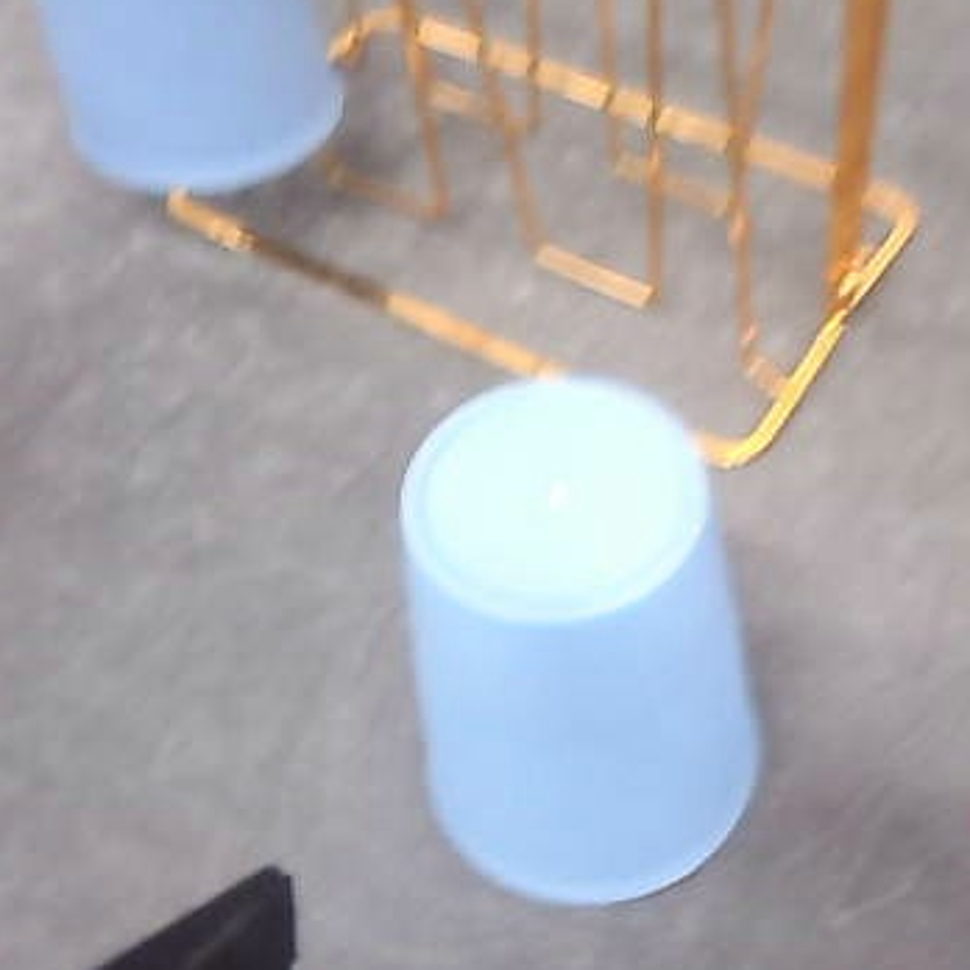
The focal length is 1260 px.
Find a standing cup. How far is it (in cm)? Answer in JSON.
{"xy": [570, 639], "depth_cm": 22.1}
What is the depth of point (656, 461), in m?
0.23
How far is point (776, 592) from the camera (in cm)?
34.2
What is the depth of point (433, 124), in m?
0.45
